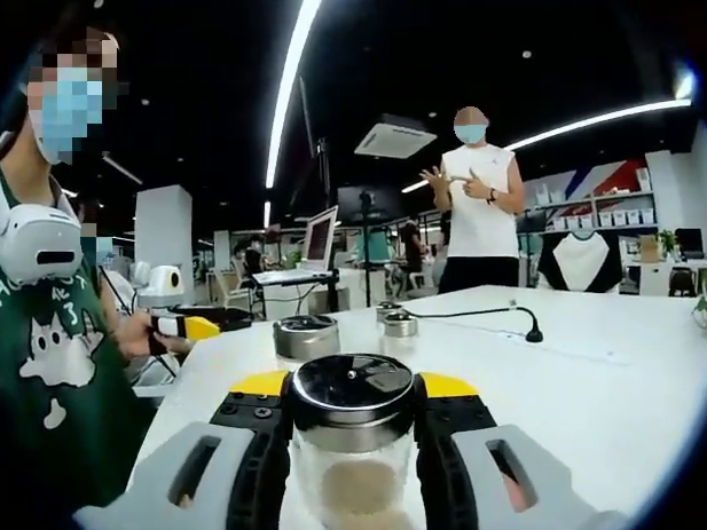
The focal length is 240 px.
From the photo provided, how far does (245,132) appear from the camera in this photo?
2.780 metres

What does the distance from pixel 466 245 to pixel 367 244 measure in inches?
40.11

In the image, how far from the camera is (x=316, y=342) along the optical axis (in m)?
0.175

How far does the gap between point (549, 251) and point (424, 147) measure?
291.5 centimetres

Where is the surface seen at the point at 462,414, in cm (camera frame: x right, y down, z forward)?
(3.8, 5.2, 6.6)

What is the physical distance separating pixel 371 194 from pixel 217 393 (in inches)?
83.41

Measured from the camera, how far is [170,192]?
3160 millimetres

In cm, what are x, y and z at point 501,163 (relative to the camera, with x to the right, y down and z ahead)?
(78.2, -54.1, 102.4)

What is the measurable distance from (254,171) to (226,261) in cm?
229.2

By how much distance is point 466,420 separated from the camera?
6.2 cm

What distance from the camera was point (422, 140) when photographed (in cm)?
293.8

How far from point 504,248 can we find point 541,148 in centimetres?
418.9

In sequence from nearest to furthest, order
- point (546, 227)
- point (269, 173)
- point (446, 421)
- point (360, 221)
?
point (446, 421), point (360, 221), point (546, 227), point (269, 173)

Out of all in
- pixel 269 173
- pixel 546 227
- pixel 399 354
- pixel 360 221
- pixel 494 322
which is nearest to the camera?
pixel 399 354

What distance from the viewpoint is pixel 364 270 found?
2.216 m

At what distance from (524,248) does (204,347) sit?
13.776ft

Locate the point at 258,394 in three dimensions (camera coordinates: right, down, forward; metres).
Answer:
(-0.037, 0.050, 0.078)

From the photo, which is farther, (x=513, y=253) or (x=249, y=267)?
(x=249, y=267)

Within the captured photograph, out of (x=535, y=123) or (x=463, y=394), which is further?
(x=535, y=123)

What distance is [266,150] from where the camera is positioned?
11.202ft

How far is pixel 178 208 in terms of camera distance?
3382mm

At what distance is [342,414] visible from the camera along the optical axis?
74 millimetres

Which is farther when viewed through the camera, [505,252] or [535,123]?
[535,123]
